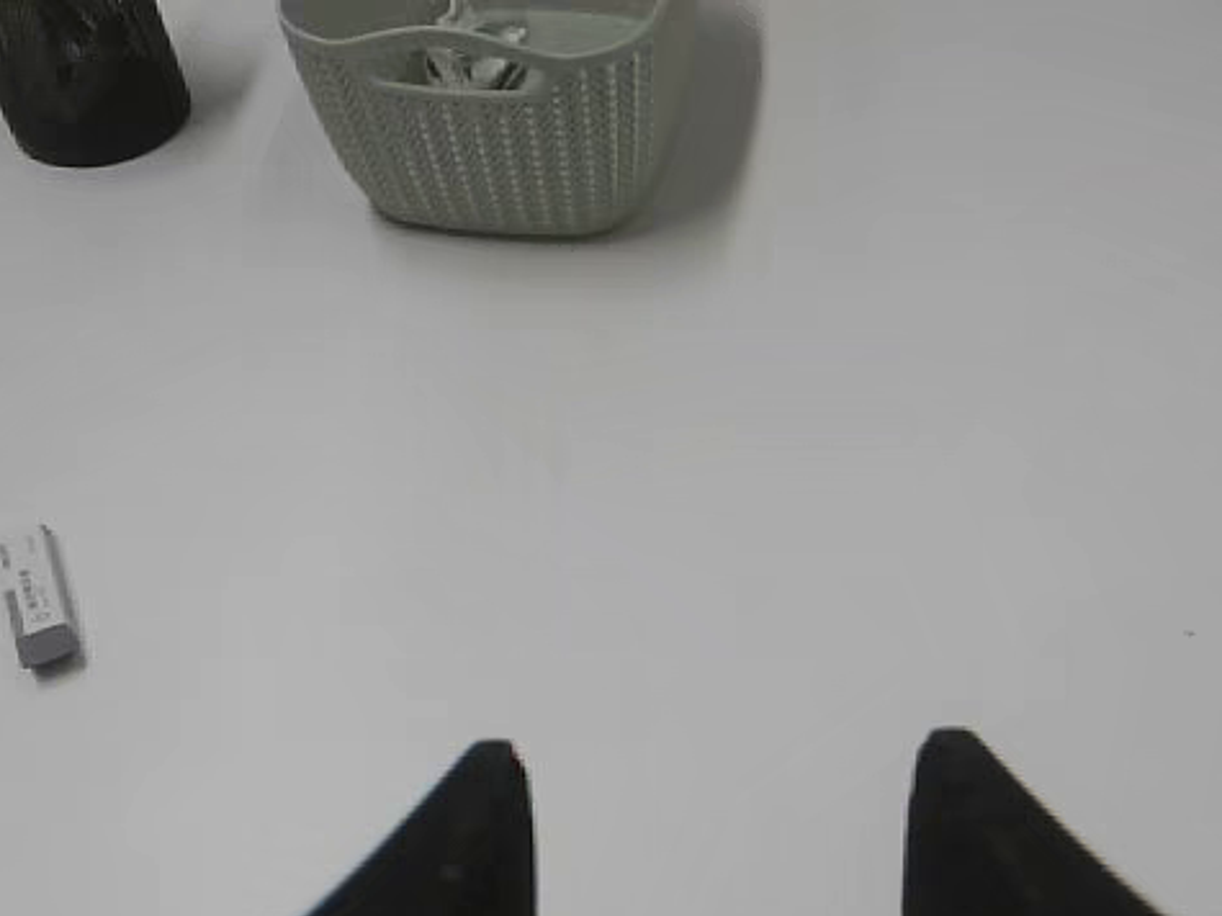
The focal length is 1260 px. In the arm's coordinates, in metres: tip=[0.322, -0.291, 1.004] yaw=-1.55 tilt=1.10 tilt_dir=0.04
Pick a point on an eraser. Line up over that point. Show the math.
Eraser: pixel (39, 593)
Where the gripper would land: below the image
Error right in the image ~ -0.219 m
Error up in the image ~ 0.194 m
Image right, in the arm's axes = (cos(yaw), sin(yaw)) = (cos(-1.55), sin(-1.55)) = (0.021, -1.000)
Image up, in the arm's axes = (-sin(yaw), cos(yaw)) = (1.000, 0.021)
Move = error right * image right + error up * image up = -0.219 * (0.021, -1.000) + 0.194 * (1.000, 0.021) = (0.189, 0.223) m
New position = tip + move = (0.322, -0.291) + (0.189, 0.223) = (0.511, -0.068) m
Length of the move = sqrt(0.189**2 + 0.223**2) = 0.292 m
Lined up already (within 0.02 m)? 0.292 >= 0.02, so no
